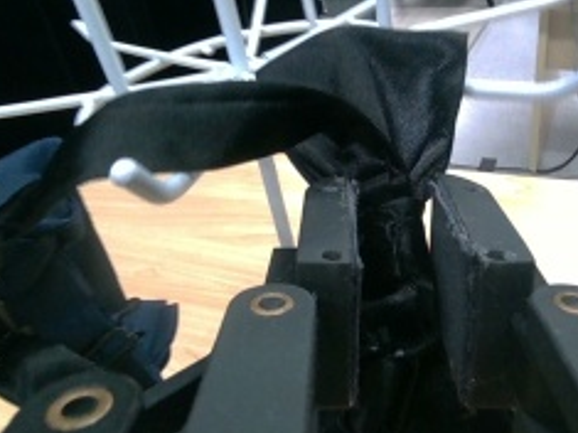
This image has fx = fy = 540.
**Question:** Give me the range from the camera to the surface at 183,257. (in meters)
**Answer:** Somewhere near 0.435 m.

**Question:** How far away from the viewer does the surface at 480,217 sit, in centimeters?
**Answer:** It's 8.5 cm away.

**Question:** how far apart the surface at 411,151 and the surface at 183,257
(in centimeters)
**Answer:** My estimate is 35.1 cm.

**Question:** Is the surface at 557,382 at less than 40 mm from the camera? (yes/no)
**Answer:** no

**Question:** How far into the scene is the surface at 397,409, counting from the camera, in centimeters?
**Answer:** It's roughly 9.0 cm from the lens.

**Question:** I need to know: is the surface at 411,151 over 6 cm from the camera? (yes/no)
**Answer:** yes

